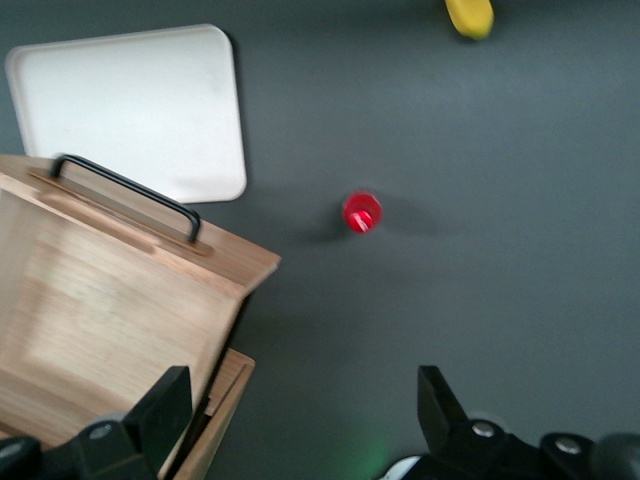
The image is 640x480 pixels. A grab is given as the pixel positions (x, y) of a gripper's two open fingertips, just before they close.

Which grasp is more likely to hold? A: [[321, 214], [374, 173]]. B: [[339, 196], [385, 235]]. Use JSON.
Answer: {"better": "B", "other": "misses"}

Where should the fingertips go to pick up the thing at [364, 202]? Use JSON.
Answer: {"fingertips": [[334, 233], [390, 196]]}

